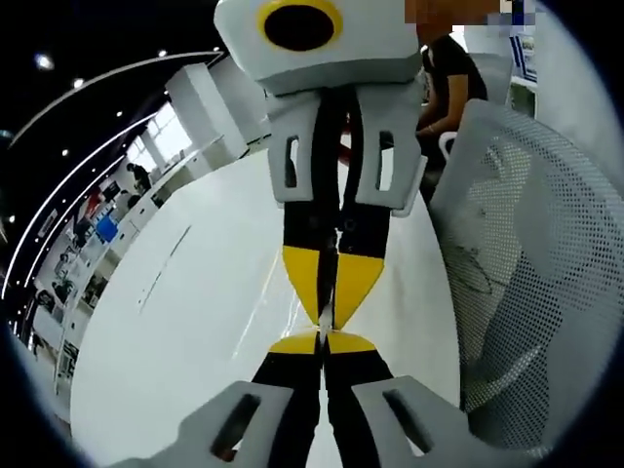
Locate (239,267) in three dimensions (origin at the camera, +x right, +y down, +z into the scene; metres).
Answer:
(-0.129, 0.053, 0.320)

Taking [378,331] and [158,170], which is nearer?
[378,331]

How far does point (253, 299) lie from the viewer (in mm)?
262

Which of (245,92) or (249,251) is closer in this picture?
(249,251)

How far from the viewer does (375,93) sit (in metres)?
0.079

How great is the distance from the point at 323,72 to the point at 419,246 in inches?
8.68

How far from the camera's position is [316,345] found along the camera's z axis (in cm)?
9.1

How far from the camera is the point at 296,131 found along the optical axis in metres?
0.098

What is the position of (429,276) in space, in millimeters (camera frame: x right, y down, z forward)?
(123, 45, 201)

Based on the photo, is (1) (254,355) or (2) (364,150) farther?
(1) (254,355)

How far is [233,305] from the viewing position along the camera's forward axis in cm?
26.5

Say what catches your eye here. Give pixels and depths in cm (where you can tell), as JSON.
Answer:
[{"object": "clear bag", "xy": [326, 314]}, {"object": "white table", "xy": [175, 331], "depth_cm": 25.8}]

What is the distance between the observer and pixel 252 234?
375mm

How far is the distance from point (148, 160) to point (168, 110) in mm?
1769

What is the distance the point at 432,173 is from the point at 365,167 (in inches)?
32.28

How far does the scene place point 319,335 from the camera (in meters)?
0.100

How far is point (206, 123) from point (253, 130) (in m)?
1.183

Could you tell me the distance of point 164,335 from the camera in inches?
10.14
